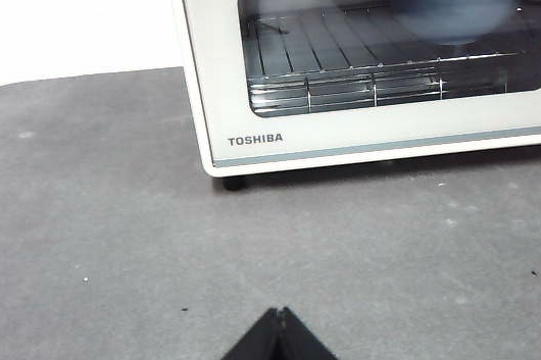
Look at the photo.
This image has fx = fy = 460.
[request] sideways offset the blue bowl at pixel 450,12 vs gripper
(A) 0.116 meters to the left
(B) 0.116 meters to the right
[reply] (B) 0.116 meters to the right
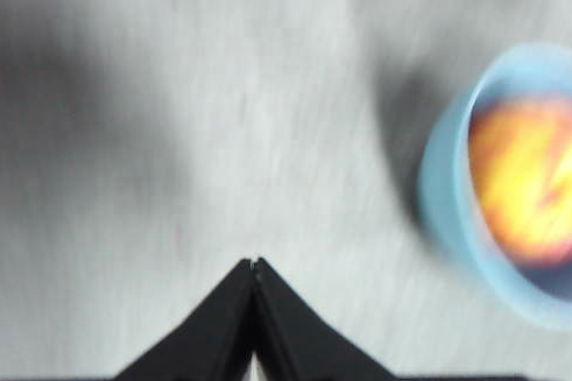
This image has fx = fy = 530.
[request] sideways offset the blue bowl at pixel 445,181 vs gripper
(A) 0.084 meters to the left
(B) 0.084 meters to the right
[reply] (B) 0.084 meters to the right
